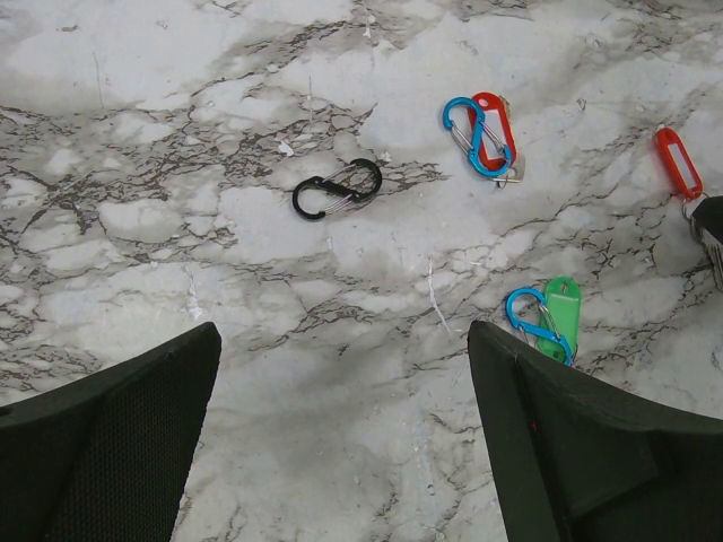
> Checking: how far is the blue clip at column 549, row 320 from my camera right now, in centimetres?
25 centimetres
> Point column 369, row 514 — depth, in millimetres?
227 millimetres
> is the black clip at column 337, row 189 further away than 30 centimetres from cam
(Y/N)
N
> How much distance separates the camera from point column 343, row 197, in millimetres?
240 millimetres
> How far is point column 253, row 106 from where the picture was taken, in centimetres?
24 centimetres
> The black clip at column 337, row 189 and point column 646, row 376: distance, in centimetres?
21 centimetres
